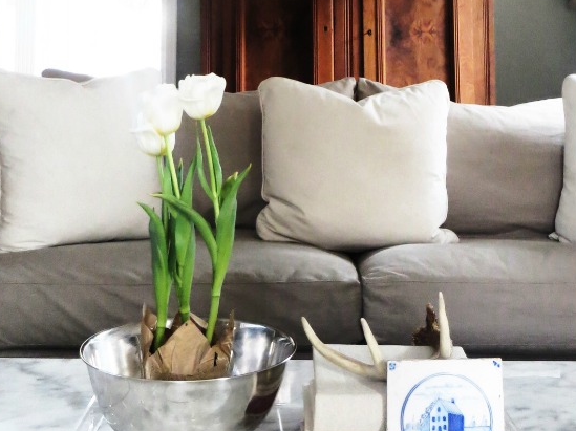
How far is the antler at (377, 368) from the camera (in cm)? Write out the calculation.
Opposite edges: (312, 347), (449, 322)
Physical size: about 15.0 cm
Apparent size = sqrt((449 - 312)^2 + (347 - 322)^2) = 139 px
Focal length: about 690 px
Distance = focal length * physical size / apparent size = 690 * 15.0 / 139 = 74.5 cm
